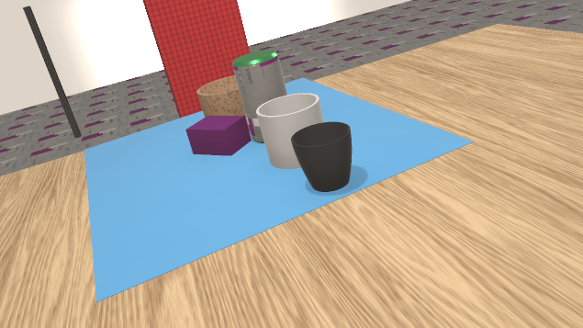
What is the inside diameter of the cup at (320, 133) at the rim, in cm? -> 6.3
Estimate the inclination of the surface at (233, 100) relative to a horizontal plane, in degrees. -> 88
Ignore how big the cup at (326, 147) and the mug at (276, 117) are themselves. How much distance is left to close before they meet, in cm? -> 2.5
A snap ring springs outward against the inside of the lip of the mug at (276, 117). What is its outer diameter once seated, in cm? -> 7.4
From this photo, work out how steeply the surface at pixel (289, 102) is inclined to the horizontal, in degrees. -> 90
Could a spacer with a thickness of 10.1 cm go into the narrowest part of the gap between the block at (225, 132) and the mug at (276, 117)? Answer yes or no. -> no
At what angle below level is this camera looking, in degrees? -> 24
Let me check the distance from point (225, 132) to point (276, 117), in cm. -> 12.3
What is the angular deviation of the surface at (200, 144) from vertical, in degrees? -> 0
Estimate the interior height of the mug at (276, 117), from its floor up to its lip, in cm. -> 6.4
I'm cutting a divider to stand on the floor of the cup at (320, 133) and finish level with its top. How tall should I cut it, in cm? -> 5.3
